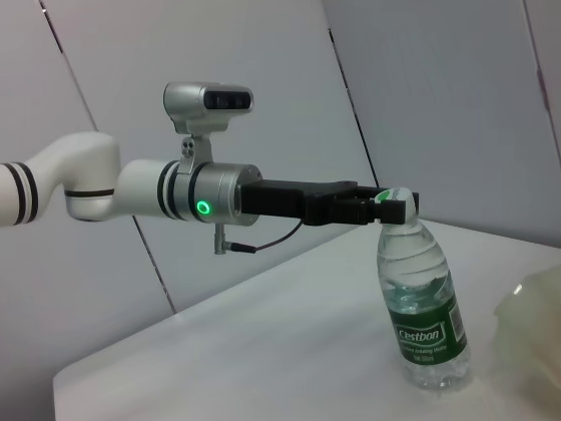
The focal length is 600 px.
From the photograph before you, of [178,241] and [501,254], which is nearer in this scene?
[501,254]

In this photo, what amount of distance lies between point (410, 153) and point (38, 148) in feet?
1.770

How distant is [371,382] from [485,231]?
35.9cm

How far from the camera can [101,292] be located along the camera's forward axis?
0.897 meters

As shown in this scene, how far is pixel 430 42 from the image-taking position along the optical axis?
790 mm

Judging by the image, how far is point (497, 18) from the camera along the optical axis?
67.6 centimetres

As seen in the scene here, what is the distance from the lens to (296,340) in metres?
0.724

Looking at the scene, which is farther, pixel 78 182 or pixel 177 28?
pixel 177 28

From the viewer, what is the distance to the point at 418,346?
1.708ft

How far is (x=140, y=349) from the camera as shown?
0.857m

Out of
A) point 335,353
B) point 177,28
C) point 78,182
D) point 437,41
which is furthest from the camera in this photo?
point 177,28

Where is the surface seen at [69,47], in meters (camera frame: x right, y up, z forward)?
(-0.289, 0.224, 0.849)

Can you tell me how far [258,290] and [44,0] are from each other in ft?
1.647

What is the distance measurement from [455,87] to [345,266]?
29.8cm

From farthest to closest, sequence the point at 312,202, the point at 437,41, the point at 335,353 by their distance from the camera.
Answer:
the point at 437,41
the point at 335,353
the point at 312,202

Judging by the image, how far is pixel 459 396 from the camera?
0.520 meters

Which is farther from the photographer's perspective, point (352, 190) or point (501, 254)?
point (501, 254)

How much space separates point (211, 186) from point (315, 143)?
19.38 inches

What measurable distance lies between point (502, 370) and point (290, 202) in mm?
241

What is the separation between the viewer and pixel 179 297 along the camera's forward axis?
946 mm

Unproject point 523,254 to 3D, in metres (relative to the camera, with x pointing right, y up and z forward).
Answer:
(0.298, -0.053, 0.741)

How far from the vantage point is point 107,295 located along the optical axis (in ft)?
2.956

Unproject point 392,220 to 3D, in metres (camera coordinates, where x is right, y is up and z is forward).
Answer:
(0.091, -0.008, 0.492)
